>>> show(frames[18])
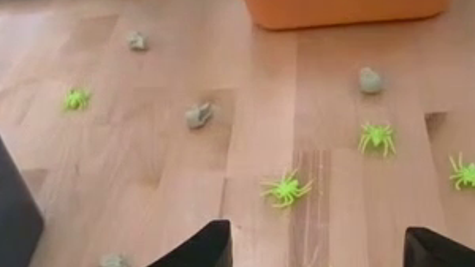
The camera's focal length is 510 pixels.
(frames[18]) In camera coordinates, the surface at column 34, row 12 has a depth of 59.4 cm.
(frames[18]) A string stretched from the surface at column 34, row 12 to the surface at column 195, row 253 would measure 57.5 cm.
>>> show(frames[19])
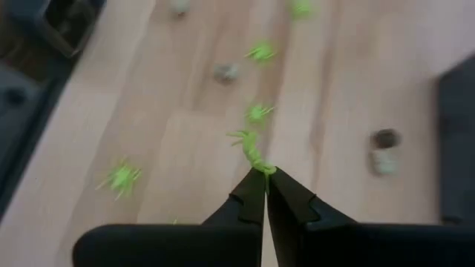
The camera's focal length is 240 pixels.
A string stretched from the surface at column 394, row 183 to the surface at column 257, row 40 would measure 19.1 cm.
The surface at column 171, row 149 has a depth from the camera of 20.5 cm.
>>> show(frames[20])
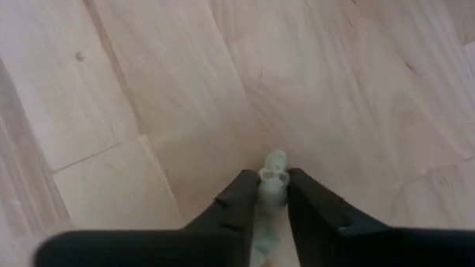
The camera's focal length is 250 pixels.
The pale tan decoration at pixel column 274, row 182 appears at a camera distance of 9.3 cm.
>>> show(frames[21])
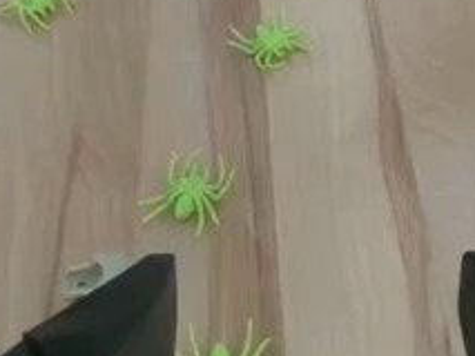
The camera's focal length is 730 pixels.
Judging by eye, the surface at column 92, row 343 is 7.5 cm from the camera.
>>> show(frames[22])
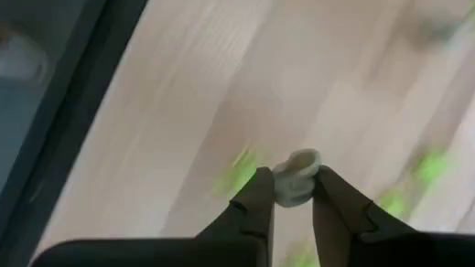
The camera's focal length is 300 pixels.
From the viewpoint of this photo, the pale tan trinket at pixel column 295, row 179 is 9.8 cm away.
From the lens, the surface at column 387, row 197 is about 17.2 cm away.
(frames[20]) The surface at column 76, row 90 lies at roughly 10.2 cm from the camera.
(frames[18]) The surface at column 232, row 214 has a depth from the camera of 33.5 cm.
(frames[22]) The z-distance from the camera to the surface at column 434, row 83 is 16.0 cm.
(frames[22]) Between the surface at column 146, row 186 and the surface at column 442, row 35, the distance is 17.3 cm.
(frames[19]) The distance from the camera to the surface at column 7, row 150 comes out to 19.0 cm.
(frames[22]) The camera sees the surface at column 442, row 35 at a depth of 15.3 cm.
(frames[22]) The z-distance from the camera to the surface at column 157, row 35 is 12.2 cm.
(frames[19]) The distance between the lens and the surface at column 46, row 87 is 20.6 cm.
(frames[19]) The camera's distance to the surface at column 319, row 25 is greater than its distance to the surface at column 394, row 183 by 3.4 cm.
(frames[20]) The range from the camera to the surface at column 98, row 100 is 10.2 cm.
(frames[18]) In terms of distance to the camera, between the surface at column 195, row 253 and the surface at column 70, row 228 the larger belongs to the surface at column 70, row 228.
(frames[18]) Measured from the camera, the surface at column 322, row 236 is 30.9 cm away.
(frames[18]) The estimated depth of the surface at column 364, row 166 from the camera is 34.2 cm.
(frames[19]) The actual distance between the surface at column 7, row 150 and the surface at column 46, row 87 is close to 5.9 cm.
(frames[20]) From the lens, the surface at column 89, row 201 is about 10.3 cm away.
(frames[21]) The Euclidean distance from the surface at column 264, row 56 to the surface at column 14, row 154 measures 10.1 cm.
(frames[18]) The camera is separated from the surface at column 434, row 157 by 33.7 cm.
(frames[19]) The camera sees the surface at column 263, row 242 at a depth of 19.6 cm.
